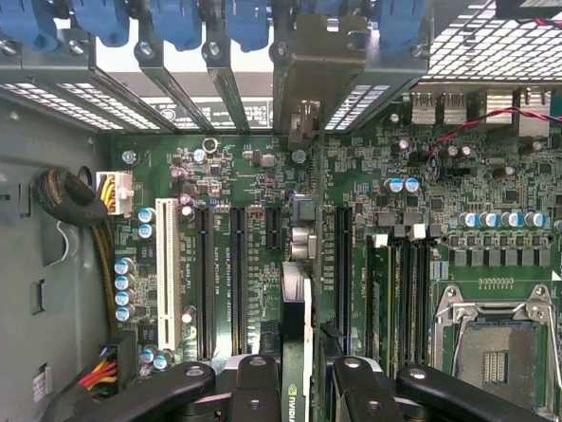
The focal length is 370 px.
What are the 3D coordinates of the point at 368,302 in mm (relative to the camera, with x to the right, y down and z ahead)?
(53, 55, 224)

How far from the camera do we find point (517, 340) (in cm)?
22.6

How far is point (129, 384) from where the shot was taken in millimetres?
208

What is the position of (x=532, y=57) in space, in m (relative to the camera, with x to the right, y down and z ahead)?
(0.105, -0.064, 0.156)

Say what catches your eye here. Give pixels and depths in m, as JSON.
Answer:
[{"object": "motherboard", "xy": [510, 269], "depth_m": 0.226}]

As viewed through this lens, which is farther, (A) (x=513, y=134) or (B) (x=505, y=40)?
(A) (x=513, y=134)

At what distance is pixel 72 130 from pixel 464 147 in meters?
0.21

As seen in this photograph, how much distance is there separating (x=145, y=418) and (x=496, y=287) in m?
0.22

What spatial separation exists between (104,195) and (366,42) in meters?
0.15

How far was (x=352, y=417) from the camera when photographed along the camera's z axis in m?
0.08

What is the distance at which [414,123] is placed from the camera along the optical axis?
209 mm

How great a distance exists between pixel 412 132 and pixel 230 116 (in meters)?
0.11

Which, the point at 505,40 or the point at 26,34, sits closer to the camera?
the point at 26,34

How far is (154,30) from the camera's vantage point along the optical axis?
4.33 inches

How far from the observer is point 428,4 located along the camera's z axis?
109 millimetres

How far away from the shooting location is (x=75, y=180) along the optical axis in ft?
0.57

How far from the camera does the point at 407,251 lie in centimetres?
22.2

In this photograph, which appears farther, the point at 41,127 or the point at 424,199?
the point at 424,199
